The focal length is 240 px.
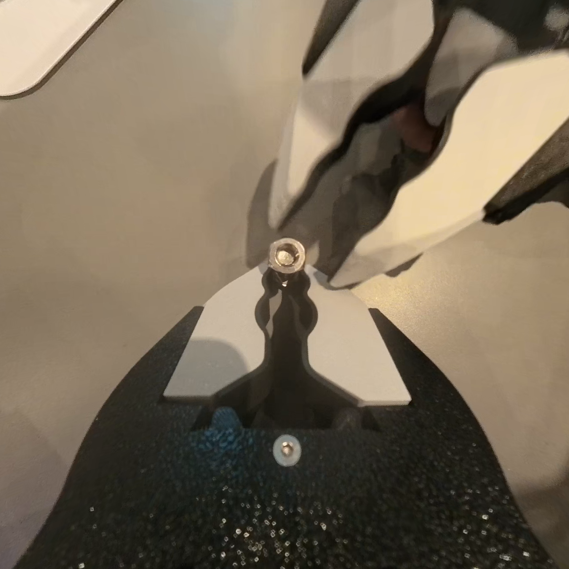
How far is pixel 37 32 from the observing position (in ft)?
0.59

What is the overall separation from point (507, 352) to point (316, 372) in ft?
0.45

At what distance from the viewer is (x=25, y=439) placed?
0.425ft

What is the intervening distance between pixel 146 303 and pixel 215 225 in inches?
2.52

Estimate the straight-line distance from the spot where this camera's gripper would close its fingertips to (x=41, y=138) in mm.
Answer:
196

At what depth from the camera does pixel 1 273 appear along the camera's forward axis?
0.485 ft

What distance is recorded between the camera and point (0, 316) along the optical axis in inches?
5.61

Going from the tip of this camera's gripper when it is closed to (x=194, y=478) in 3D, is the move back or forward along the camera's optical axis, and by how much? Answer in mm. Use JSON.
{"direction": "back", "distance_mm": 98}

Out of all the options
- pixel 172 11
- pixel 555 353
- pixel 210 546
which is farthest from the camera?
pixel 172 11

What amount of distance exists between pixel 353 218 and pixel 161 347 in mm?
131

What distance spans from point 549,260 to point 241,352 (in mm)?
195

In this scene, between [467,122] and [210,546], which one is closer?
[210,546]

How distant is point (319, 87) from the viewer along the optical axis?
0.09 m

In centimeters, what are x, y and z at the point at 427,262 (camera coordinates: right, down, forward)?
(8.9, -1.4, 14.8)

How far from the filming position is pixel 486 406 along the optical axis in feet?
0.43

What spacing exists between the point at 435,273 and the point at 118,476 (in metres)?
0.17

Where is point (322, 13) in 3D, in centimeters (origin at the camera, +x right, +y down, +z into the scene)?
(1.3, -9.2, 8.1)

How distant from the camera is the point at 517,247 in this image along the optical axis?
0.15 m

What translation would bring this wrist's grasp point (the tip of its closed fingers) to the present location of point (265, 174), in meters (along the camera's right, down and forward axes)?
(-0.013, -0.065, 0.017)

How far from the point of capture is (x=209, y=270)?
0.15 metres

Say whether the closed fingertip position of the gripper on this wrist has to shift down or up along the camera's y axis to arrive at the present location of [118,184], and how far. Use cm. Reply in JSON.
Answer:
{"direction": "up", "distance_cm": 5.8}

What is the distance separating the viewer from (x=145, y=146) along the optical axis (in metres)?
0.17

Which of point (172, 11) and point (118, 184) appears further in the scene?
point (172, 11)

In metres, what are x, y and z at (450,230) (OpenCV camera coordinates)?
(0.056, -0.018, 0.080)

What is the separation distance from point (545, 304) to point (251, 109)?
0.23m

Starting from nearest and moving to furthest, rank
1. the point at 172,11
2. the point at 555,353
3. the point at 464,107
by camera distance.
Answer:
the point at 464,107
the point at 555,353
the point at 172,11

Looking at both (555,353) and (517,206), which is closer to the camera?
(517,206)
